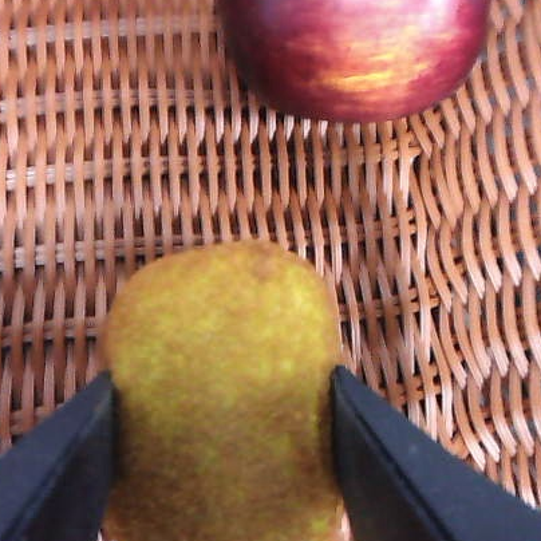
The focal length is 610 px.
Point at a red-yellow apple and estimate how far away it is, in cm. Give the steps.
Location: (358, 11)
Edges: (222, 20), (488, 20)
Size in pixels = 488 − 222 = 266 px
Actual size ≈ 6.4 cm
Distance = focal length × actual size ÷ size in pixels = 610 × 6.4 ÷ 266 = 14.7 cm
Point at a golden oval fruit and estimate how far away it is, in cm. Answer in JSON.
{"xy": [224, 386], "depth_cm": 10.8}
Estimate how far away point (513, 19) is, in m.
0.156
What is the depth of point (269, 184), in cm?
17.8
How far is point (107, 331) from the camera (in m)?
0.122
